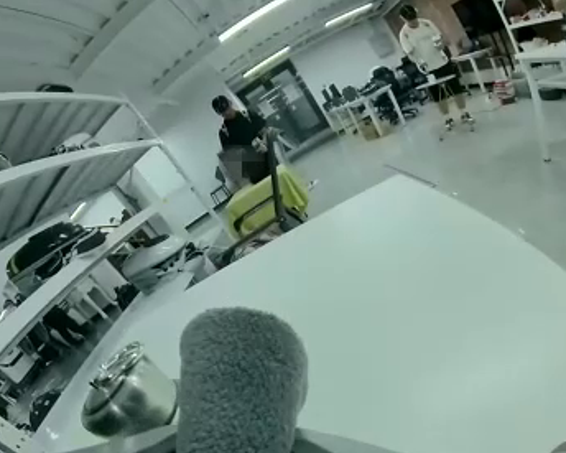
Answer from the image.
Please determine how far apart the spot at (163, 165) and the spot at (241, 358) are. (Unit: centimetres) Roughly is fine.

584 cm

How do the spot at (102, 427) and the spot at (181, 109) compare, which is closer to the camera?

the spot at (102, 427)

How far is the spot at (163, 165) from me, looking through this camera in centimetres? Roughly is fine.

513 cm

So how far away from us is the spot at (323, 305) in this picture in centimetres? Roughly is fine.

29 cm

